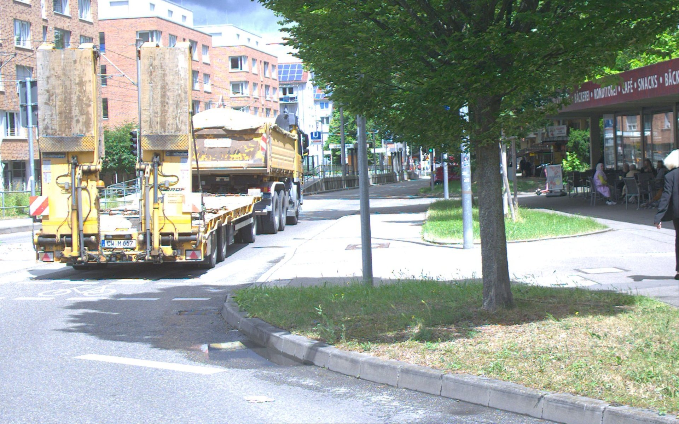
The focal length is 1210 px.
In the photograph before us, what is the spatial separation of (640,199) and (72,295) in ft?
75.6

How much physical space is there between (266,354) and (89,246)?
24.1 ft

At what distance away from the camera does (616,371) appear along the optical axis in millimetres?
8411

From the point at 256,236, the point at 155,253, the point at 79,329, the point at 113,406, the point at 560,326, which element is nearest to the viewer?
the point at 113,406

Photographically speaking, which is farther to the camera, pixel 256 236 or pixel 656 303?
pixel 256 236

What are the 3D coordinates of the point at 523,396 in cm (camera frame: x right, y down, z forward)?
(119, 121, 776)

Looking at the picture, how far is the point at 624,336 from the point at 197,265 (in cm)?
935

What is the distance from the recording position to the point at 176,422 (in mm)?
7975

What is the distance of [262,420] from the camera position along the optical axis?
8.02 meters

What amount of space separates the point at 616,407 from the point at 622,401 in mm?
100

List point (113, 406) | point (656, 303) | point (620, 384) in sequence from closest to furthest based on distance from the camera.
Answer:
point (620, 384)
point (113, 406)
point (656, 303)

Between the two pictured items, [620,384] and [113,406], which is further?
[113,406]

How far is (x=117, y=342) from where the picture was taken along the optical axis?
467 inches

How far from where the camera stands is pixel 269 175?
29109 millimetres

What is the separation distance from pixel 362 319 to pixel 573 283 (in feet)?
15.6

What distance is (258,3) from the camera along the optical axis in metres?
11.1

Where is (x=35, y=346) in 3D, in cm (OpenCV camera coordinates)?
(-290, 132, 1164)

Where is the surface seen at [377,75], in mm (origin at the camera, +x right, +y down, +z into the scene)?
(329, -1085, 10015)

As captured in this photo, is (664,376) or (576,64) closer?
(664,376)

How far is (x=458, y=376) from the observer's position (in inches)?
337

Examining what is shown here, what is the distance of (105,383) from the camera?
31.2ft

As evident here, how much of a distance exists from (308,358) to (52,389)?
2174 millimetres

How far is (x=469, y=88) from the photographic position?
10.4 metres
